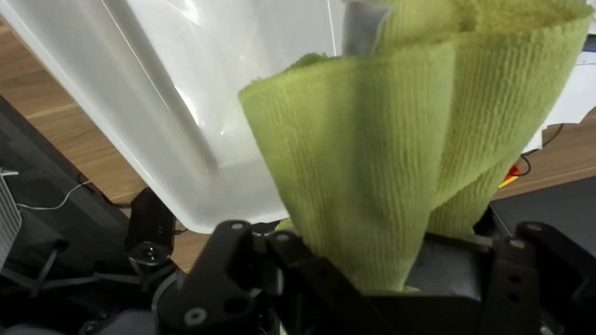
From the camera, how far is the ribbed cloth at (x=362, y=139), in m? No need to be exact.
0.10 m

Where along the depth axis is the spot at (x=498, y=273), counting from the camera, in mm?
95 mm

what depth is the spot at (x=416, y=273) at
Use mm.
124 mm

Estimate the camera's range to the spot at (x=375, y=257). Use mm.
116 mm

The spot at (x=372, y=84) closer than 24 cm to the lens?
yep

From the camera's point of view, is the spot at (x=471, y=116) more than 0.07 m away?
yep

